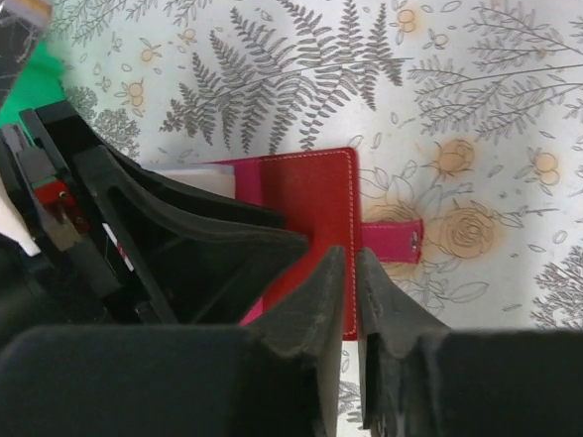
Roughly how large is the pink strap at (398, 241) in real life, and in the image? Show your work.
Actual size ~ 3.1 cm
Edges: (363, 241), (421, 241)
Size in the image = 421 - 363 = 58 px
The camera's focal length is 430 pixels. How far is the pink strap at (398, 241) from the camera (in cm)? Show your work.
Distance from the camera = focal length * actual size / size in the image = 430 * 3.1 / 58 = 23.0 cm
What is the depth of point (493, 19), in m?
0.224
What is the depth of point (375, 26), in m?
0.241
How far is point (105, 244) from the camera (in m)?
0.140
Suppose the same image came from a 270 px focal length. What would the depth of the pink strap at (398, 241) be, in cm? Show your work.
Distance from the camera = focal length * actual size / size in the image = 270 * 3.1 / 58 = 14.4 cm
